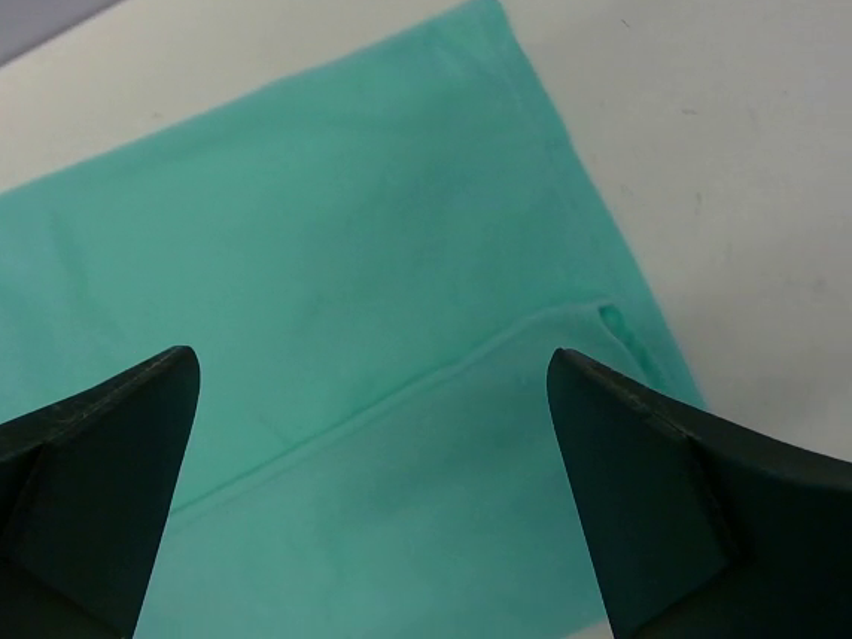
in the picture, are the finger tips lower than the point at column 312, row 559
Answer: no
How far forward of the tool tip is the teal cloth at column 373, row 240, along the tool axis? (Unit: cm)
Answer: 13.4
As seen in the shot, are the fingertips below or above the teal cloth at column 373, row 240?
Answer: below
